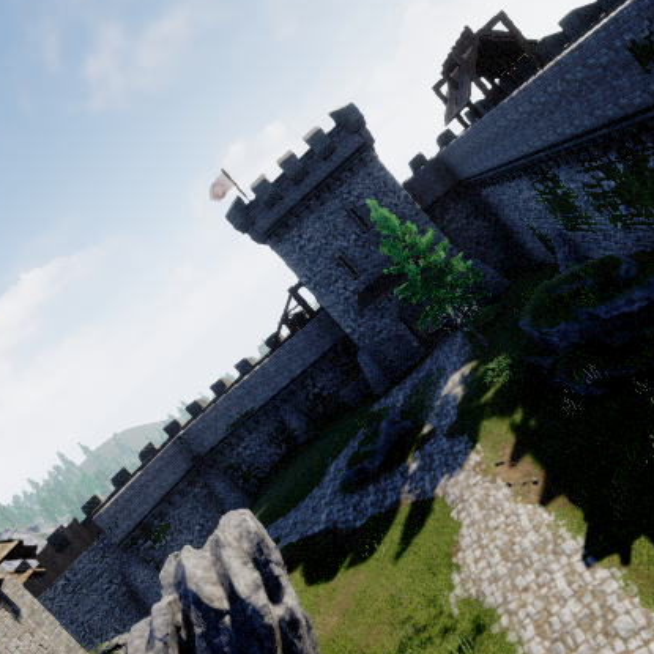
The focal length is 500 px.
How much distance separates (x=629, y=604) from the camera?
468 inches

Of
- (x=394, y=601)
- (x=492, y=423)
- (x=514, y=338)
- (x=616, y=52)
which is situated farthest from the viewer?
(x=514, y=338)

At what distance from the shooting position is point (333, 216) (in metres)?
35.4

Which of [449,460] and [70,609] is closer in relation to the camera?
[449,460]

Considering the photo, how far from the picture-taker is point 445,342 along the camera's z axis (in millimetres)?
35657

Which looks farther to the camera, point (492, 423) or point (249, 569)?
point (492, 423)

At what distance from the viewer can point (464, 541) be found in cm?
1762

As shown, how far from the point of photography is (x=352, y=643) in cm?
1699

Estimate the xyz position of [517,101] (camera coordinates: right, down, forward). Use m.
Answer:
(7.70, -9.13, 19.43)

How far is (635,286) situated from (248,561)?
15.3 metres

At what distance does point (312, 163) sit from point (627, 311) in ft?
76.1

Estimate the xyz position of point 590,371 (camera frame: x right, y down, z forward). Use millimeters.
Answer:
(9664, 1525, 18586)

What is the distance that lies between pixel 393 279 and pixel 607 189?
17276mm

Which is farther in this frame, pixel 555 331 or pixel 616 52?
pixel 555 331

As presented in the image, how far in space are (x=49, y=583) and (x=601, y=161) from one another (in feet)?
136

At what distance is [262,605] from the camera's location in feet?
45.7

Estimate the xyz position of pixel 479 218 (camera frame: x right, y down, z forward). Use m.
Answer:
(11.76, -8.48, 37.87)

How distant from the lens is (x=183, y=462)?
42286 millimetres

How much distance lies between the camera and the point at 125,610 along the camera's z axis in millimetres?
37921

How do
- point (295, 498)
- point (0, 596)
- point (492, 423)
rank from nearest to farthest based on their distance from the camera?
point (0, 596), point (492, 423), point (295, 498)

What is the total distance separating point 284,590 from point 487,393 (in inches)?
531

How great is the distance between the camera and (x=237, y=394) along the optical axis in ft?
137

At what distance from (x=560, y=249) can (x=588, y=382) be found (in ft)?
43.3
